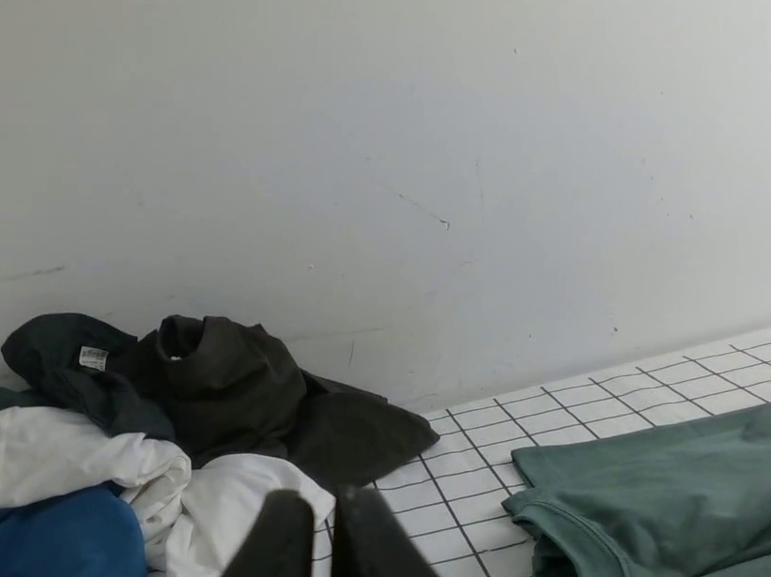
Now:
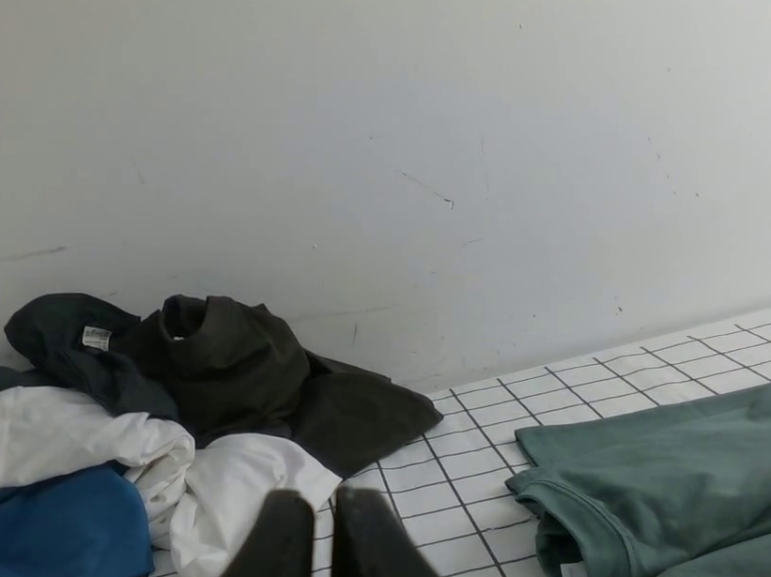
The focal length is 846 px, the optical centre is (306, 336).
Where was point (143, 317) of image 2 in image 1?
[140, 337]
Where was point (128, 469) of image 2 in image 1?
[124, 490]
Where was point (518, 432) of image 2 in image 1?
[515, 452]
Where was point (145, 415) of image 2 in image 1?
[141, 435]
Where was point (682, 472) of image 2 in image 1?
[678, 493]
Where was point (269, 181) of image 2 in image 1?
[266, 202]
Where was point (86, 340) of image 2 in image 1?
[83, 360]
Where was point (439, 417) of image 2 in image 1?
[436, 437]
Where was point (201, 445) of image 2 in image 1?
[197, 465]
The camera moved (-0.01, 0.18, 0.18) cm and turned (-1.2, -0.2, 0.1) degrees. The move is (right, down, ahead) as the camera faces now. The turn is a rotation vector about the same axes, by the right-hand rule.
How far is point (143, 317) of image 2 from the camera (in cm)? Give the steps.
Same point in image 1: (140, 337)
Lens distortion: small
Corrected for the turn = (140, 337) rotated by (1.2, 0.2, -0.1) degrees = (143, 320)
Shift in y = 320 - 317 = 3 px, too small to triangulate
Depth ~ 79.1 cm
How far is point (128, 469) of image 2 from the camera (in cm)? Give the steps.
Same point in image 1: (124, 490)
Lens distortion: small
Corrected for the turn = (124, 490) rotated by (1.2, 0.2, -0.1) degrees = (128, 472)
Shift in y = 472 - 469 = 3 px, too small to triangulate
Depth ~ 65.1 cm
